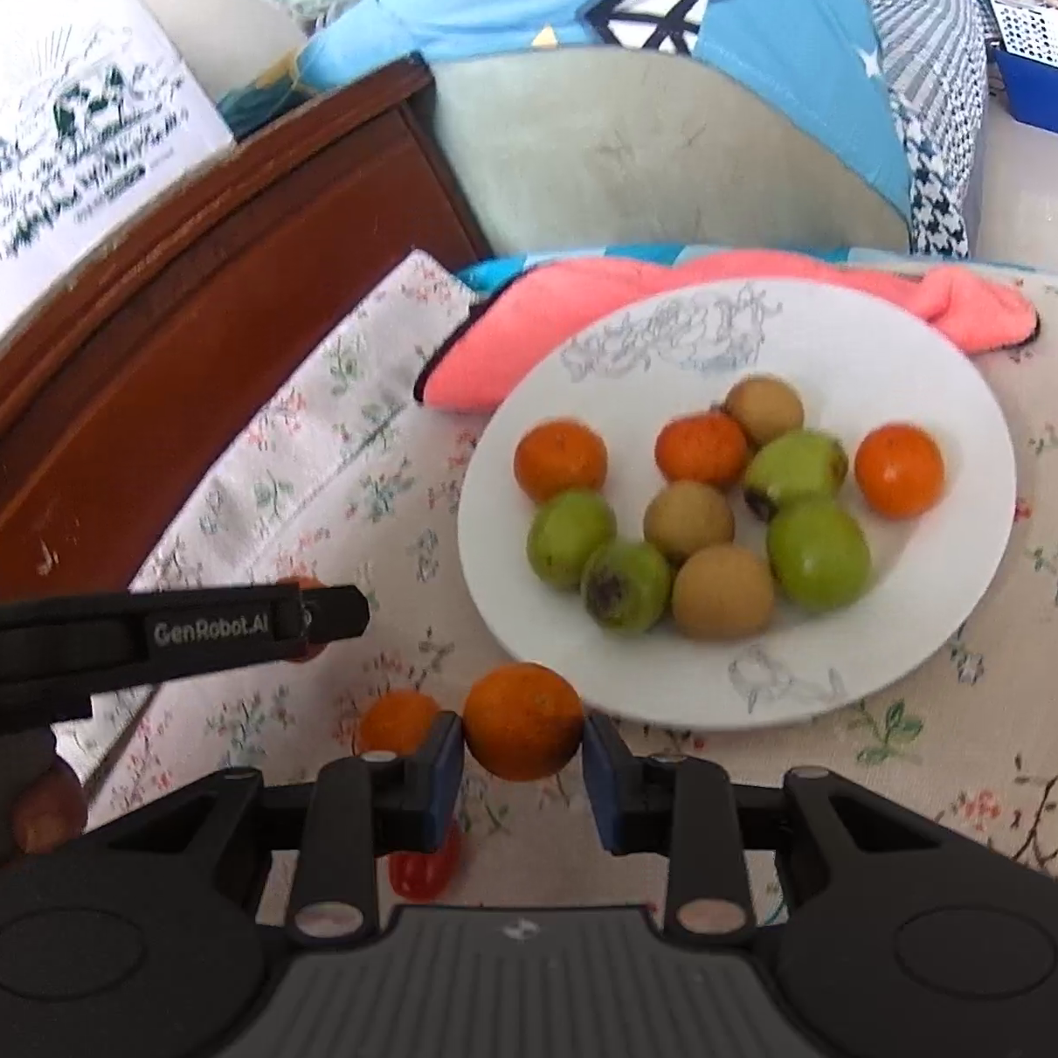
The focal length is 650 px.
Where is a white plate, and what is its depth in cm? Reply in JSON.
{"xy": [865, 364], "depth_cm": 21.8}
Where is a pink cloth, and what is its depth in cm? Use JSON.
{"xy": [554, 300], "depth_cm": 30.4}
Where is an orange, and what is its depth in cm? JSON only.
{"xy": [525, 715], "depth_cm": 13.1}
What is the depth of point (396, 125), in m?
0.372
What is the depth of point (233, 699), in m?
0.270
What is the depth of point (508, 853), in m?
0.180
